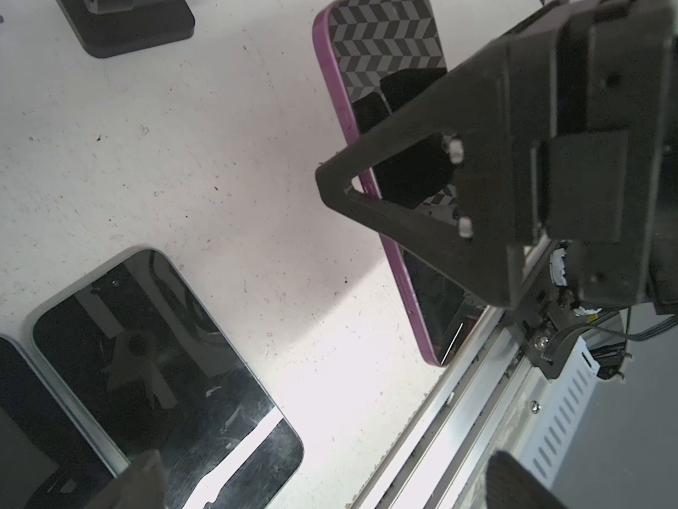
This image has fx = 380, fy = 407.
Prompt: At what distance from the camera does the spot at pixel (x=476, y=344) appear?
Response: The depth is 308 millimetres.

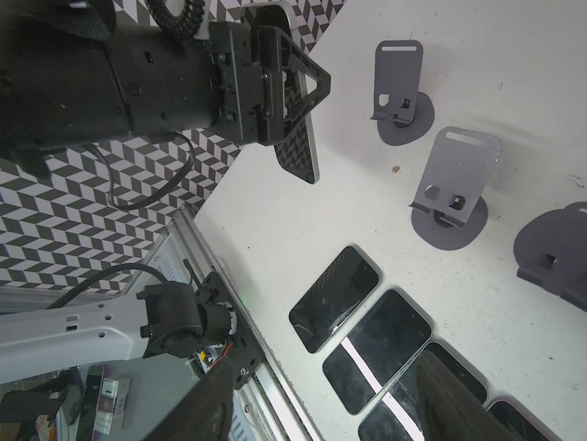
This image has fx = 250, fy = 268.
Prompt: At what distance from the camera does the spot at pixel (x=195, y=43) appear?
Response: The depth is 170 millimetres.

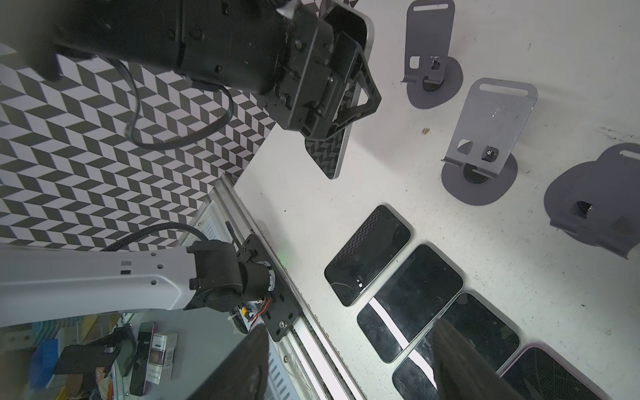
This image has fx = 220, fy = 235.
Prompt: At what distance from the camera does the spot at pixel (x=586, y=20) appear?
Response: The depth is 282 millimetres.

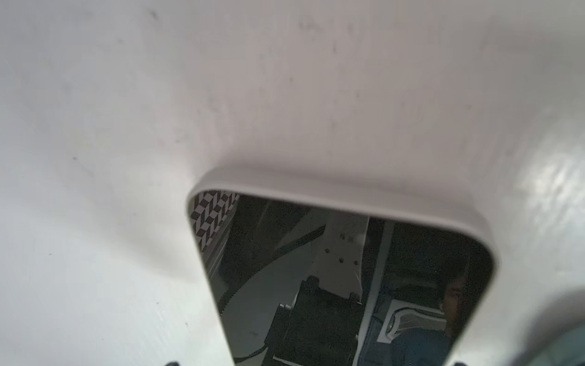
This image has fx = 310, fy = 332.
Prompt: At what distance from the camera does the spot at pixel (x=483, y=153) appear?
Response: The depth is 59 millimetres.

